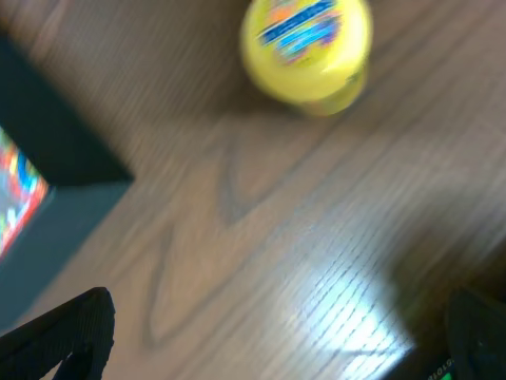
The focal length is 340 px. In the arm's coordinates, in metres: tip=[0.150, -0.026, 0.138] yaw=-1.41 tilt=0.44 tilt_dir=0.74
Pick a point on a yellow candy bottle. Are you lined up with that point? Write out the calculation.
Yellow candy bottle: at (306, 36)
Where the gripper would land: (328, 224)
Offset right in the picture ≈ -0.002 m
Offset up in the picture ≈ 0.096 m
Picture right, in the arm's axes = (cos(yaw), sin(yaw)) = (cos(-1.41), sin(-1.41)) = (0.160, -0.987)
Picture up, in the arm's axes = (-sin(yaw), cos(yaw)) = (0.987, 0.160)
Move = offset right · picture right + offset up · picture up = -0.002 · (0.160, -0.987) + 0.096 · (0.987, 0.160) = (0.094, 0.017) m
Target = tip + move = (0.150, -0.026) + (0.094, 0.017) = (0.244, -0.009) m
Length of the move = √(0.094² + 0.017²) = 0.096 m
Lined up (within 0.02 m)? 0.096 ≥ 0.02, so no
